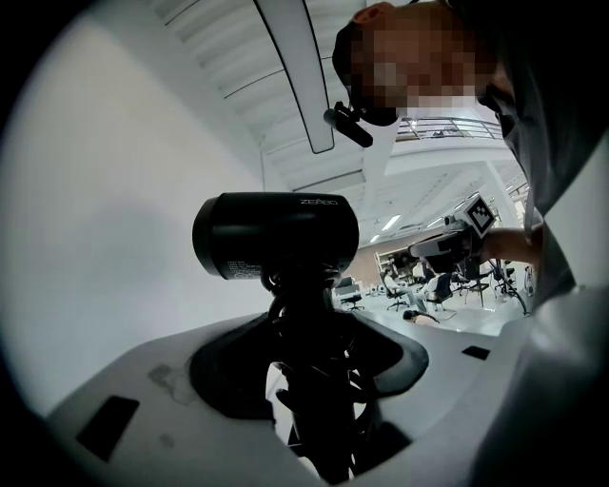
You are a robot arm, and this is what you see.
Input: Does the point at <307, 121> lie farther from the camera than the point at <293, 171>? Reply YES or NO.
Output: NO
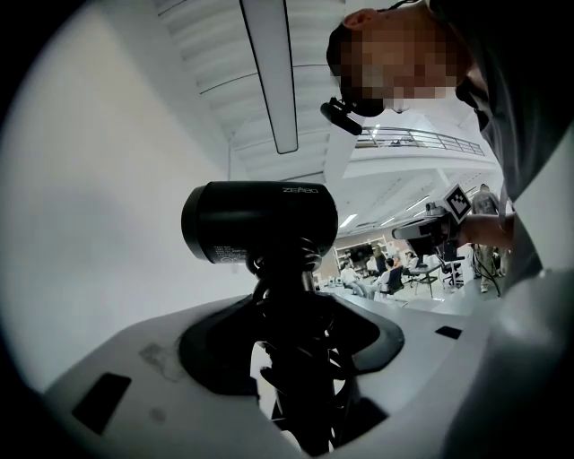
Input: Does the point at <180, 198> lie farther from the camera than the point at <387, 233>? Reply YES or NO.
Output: NO
